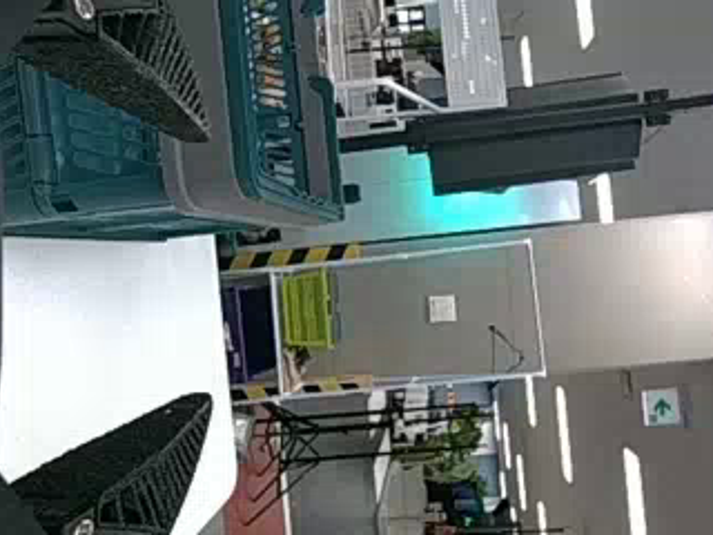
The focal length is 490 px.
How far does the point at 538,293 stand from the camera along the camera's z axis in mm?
2210

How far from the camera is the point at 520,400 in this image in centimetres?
556.2

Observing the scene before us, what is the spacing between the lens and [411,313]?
91.57 inches

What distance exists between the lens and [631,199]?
11.200ft

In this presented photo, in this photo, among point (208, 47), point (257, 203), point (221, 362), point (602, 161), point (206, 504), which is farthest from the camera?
point (602, 161)

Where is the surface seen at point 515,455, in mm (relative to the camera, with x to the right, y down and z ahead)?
(1921, 2270, 5654)

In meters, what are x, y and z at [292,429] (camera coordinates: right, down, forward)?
(-0.377, 0.981, 2.993)

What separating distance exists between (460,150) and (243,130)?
138.2 centimetres

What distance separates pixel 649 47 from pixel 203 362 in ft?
11.515

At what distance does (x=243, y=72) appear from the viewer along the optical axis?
0.312 metres

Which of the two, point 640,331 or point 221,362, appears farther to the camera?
point 640,331

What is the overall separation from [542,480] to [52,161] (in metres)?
5.806

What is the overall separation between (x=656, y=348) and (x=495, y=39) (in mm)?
1568

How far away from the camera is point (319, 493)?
10.619 feet

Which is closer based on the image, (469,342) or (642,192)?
(469,342)

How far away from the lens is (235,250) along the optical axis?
250.5cm

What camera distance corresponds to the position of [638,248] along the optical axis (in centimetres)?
213.4

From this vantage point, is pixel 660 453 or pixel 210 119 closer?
pixel 210 119

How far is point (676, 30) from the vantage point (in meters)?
2.669

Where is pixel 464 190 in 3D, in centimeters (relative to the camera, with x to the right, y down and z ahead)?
(38.2, -27.1, 167.4)

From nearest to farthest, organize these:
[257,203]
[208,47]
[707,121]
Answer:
[208,47] → [257,203] → [707,121]

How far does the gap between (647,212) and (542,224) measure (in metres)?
1.461

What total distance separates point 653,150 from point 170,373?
339.6 centimetres
